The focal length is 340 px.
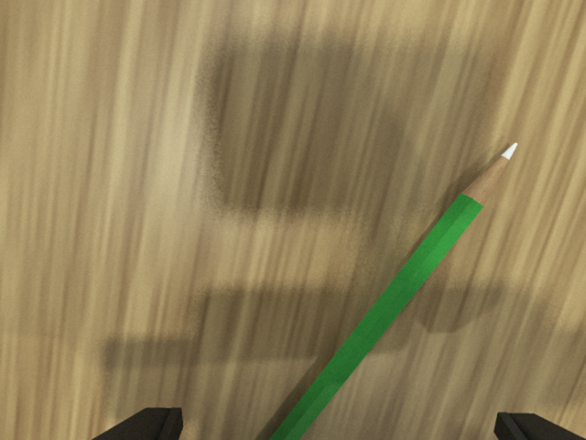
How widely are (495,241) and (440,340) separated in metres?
0.033

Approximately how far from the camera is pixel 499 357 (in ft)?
0.339

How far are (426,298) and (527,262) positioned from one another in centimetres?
3.1

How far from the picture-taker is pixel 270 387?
0.101m

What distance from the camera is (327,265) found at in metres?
0.094

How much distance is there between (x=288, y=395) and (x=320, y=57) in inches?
3.71

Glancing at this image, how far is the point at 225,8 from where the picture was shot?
8.0 centimetres

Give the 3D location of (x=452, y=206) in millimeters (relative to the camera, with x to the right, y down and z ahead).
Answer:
(41, -3, 88)

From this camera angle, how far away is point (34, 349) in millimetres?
94

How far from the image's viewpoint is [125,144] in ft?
0.279

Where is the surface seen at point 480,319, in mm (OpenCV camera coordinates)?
(55, 29, 100)

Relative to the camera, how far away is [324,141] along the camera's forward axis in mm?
88

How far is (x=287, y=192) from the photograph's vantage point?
0.090m

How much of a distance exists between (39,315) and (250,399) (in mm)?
63

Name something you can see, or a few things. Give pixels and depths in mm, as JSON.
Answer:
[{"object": "pencil", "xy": [392, 301], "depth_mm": 90}]
